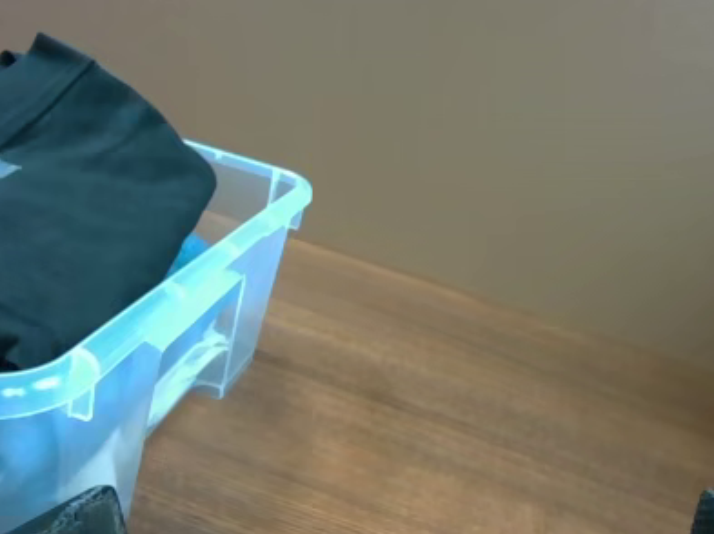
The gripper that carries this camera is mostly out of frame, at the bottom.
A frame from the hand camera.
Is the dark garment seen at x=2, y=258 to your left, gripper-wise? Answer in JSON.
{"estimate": true}
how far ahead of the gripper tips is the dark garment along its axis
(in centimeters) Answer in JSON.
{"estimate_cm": 14.3}
